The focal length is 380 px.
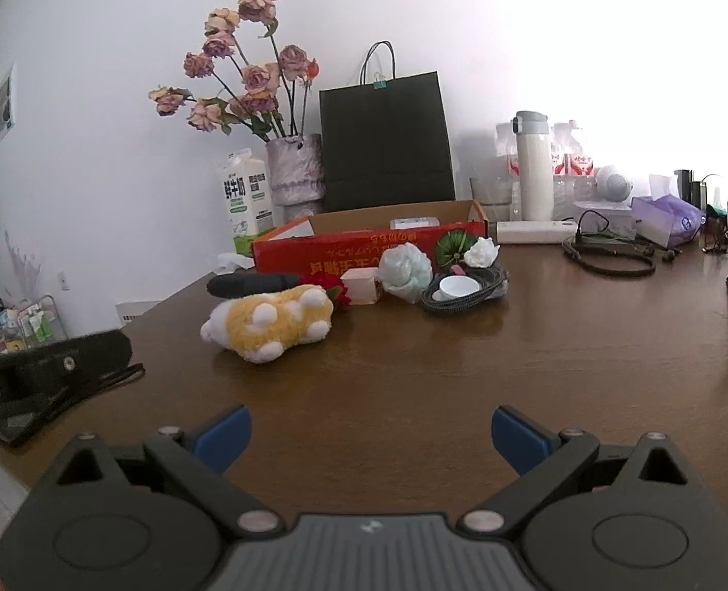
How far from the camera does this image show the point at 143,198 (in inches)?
41.13

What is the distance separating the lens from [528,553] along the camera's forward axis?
0.144ft

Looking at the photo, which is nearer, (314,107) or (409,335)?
(409,335)

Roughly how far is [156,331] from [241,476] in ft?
1.108

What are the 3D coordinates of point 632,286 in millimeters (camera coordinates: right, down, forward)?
(325, -16, 383)

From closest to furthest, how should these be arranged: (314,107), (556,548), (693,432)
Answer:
(556,548) < (693,432) < (314,107)

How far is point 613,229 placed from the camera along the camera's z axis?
0.540m

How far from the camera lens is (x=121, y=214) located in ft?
3.585

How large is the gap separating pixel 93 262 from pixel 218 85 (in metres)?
0.863

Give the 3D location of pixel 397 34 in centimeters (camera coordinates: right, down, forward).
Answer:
(7.0, -57.6, 69.9)

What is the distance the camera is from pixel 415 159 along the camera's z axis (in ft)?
2.281

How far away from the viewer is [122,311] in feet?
4.119

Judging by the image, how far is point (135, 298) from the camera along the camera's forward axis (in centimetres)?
121.1

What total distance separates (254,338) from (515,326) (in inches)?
9.29

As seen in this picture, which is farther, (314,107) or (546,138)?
(314,107)

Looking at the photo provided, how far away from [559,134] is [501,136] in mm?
129

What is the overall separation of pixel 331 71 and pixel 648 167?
746mm

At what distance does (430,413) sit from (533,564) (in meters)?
0.208

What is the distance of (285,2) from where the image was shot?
71.7 cm

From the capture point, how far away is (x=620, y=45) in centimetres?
56.1

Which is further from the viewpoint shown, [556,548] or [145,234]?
[145,234]

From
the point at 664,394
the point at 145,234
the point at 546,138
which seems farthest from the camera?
the point at 145,234

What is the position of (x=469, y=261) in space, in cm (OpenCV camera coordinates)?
(11.6, -3.9, 41.4)
